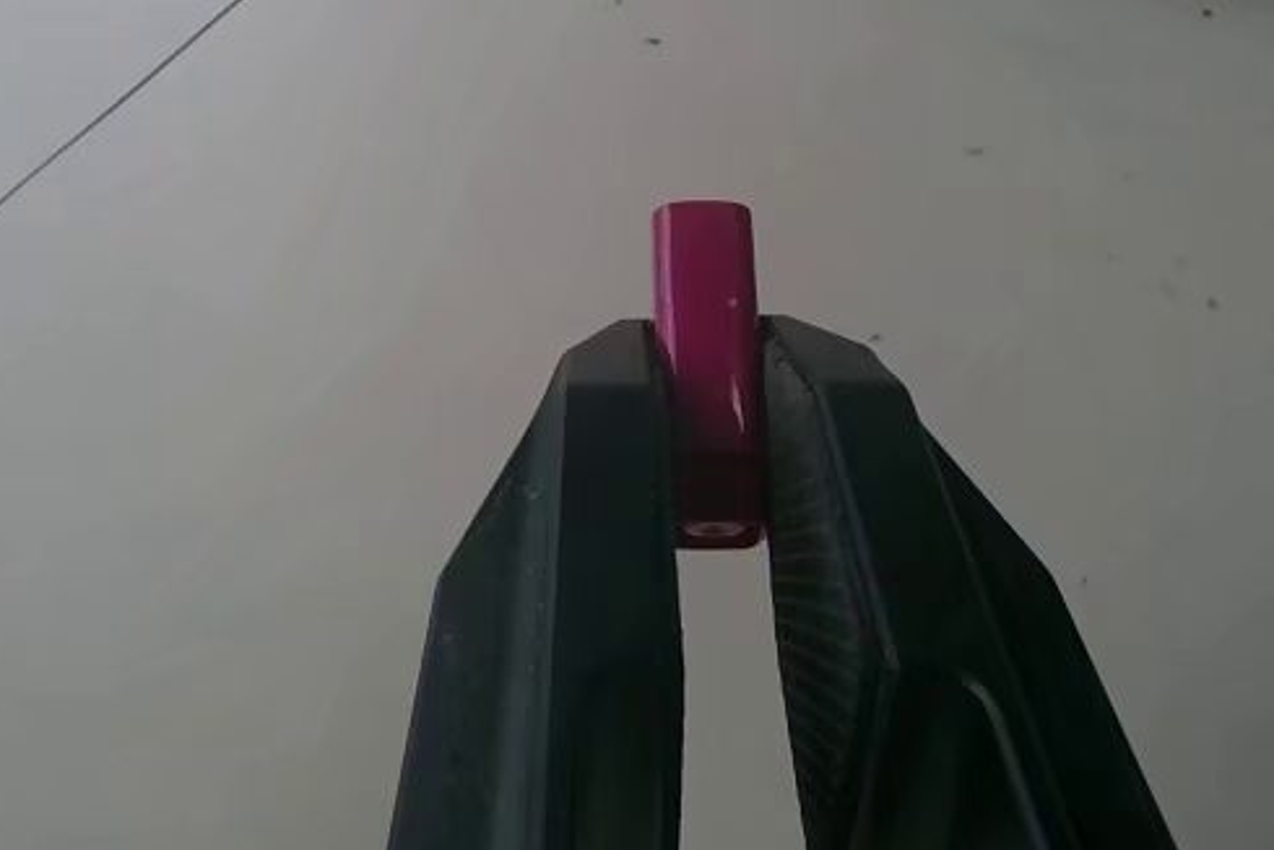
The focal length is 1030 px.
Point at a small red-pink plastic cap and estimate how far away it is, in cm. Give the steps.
Position in the image: (708, 334)
Edge pixels: (696, 202), (726, 546)
Apparent span = √((726 - 696)² + (546 - 202)²) = 345 px
Physical span ≈ 3.3 cm
Distance = focal length × physical span / apparent span = 1030 × 3.3 / 345 = 9.9 cm
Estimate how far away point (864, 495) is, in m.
0.068
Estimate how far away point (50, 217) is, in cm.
22.1
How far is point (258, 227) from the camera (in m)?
0.209
